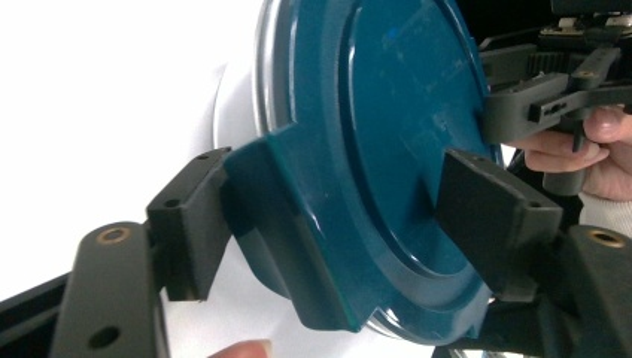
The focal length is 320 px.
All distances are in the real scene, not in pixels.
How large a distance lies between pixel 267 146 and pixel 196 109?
0.287 feet

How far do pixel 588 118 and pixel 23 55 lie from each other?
0.827ft

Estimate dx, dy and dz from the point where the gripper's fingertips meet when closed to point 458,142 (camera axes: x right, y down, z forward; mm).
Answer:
(49, -22, 22)

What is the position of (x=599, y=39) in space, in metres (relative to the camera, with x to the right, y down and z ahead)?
(0.158, -0.077, 0.177)

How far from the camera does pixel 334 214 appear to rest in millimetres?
76

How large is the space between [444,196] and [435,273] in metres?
0.024

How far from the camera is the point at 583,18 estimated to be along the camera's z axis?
0.199 meters

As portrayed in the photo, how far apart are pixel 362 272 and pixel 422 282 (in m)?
0.026

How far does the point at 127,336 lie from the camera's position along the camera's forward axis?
4.7cm

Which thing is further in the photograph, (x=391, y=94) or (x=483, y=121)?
(x=483, y=121)

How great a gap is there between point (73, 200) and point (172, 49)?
0.077 meters

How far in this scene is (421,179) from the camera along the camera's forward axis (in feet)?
0.325

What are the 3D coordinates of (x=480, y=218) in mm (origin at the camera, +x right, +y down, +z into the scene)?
(44, 11, 84)

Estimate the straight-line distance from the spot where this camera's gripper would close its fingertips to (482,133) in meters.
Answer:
0.084

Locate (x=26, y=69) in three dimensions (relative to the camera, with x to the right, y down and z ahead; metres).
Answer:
(-0.096, -0.036, 0.107)

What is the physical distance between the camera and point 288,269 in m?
0.079

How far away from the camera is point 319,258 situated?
0.073 metres

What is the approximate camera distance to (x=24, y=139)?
102mm

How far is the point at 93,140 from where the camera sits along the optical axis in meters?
0.116

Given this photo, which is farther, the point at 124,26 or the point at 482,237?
the point at 124,26

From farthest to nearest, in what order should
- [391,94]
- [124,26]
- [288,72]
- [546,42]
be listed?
1. [546,42]
2. [124,26]
3. [391,94]
4. [288,72]

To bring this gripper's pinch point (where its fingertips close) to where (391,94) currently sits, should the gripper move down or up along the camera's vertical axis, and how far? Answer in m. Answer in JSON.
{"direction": "up", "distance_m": 0.032}

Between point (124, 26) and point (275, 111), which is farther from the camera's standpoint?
point (124, 26)

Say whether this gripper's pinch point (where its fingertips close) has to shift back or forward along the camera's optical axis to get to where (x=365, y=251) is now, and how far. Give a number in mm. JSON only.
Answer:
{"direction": "back", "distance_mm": 33}

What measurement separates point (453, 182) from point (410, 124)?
0.023 metres

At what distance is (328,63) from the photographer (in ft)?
0.272

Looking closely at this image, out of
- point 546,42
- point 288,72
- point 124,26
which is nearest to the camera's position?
point 288,72
